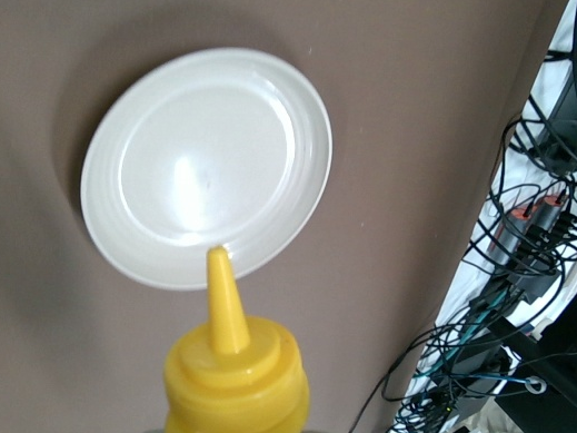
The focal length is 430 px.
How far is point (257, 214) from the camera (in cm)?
38.6
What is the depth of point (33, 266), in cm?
31.9
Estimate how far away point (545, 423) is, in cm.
84.7
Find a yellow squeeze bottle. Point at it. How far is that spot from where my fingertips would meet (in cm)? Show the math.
Where the fingertips would meet: pixel (251, 414), depth ≈ 16.4 cm
Yellow squeeze bottle: pixel (234, 373), depth ≈ 10.3 cm
Forward = object depth - fingertip depth = 10.3 - 16.4 = -6.1 cm
Right of the fingertips ≈ 0.0 cm
Down from the fingertips ≈ -3.2 cm
Distance = sqrt(forward^2 + right^2 + down^2) = sqrt((-6.1)^2 + 0.0^2 + (-3.2)^2) = 6.9 cm
